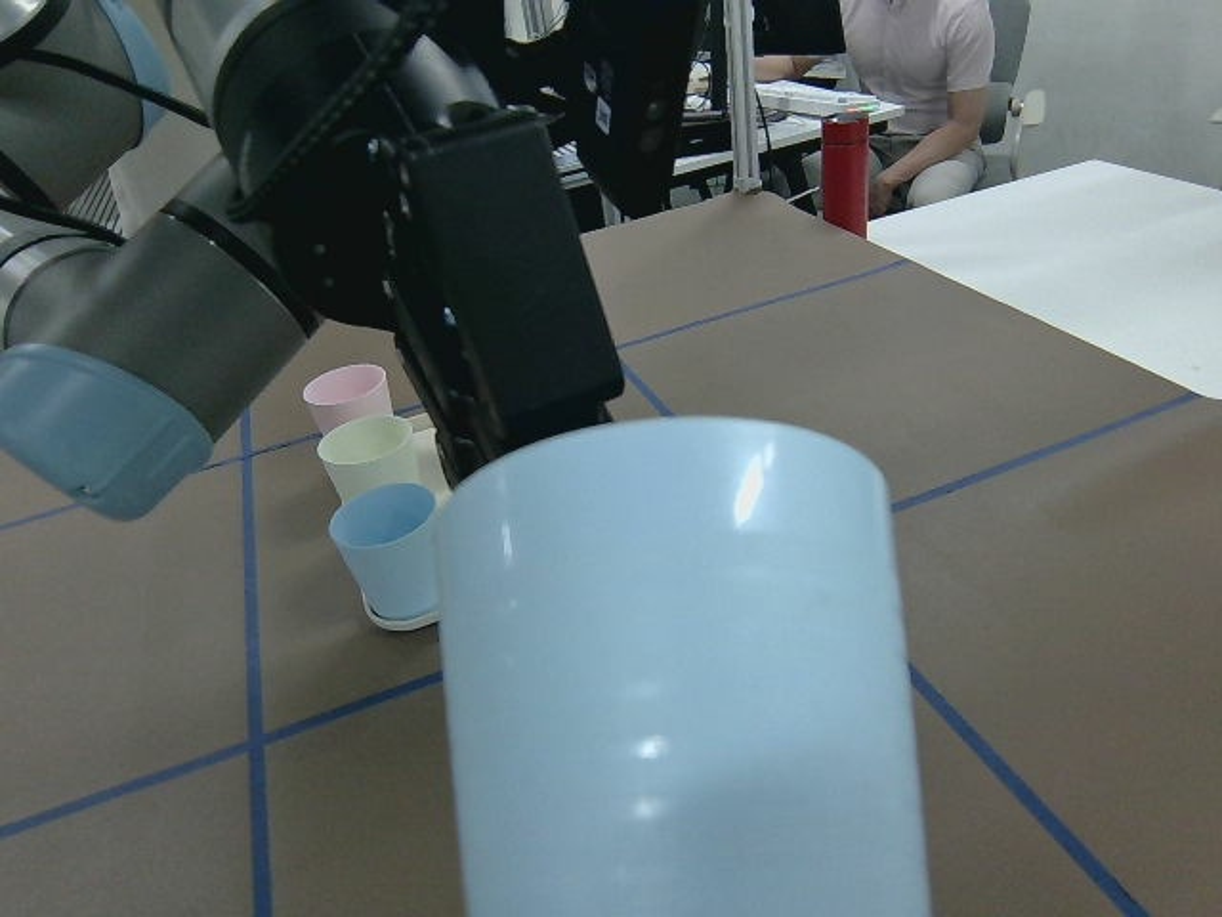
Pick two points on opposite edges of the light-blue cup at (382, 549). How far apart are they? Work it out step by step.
Real size ≈ 10.3 cm
Edge pixels: (381, 486), (384, 625)
Size in the image = √((384 − 381)² + (625 − 486)²) = 139 px
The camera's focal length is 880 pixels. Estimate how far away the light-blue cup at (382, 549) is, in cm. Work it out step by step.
Distance from the camera = focal length × real size ÷ size in the image = 880 × 10.3 ÷ 139 = 65.2 cm
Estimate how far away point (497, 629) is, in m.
0.138
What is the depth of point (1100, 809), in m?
0.459
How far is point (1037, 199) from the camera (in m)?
1.486
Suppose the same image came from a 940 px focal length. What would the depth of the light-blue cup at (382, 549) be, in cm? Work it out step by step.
Distance from the camera = focal length × real size ÷ size in the image = 940 × 10.3 ÷ 139 = 69.7 cm
